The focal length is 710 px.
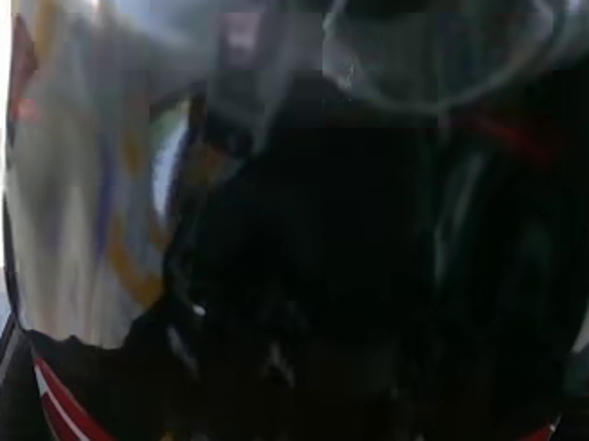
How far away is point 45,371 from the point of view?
6.2 centimetres

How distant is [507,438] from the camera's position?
0.062 metres

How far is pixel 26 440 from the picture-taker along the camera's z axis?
0.225 feet

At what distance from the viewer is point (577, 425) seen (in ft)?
0.239
